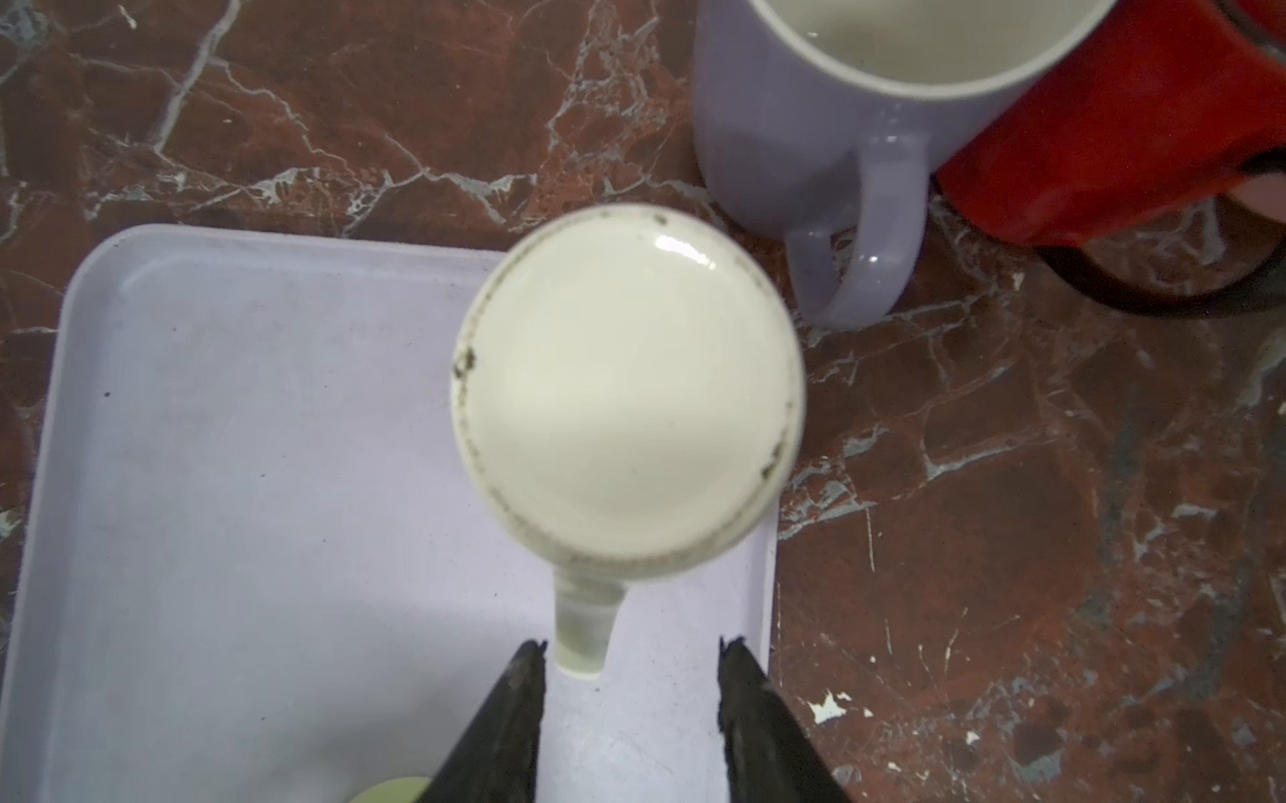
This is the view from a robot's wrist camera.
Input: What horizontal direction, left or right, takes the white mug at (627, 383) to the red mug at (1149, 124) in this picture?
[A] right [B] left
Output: [A] right
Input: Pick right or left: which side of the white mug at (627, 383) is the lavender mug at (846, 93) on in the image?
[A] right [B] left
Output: [A] right
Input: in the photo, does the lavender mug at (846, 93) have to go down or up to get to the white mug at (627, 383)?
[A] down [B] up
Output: [A] down
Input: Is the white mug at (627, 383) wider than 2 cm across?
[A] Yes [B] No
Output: [A] Yes
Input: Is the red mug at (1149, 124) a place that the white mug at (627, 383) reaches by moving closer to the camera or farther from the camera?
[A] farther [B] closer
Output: [A] farther
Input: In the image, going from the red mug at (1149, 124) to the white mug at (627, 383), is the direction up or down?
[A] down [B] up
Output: [A] down
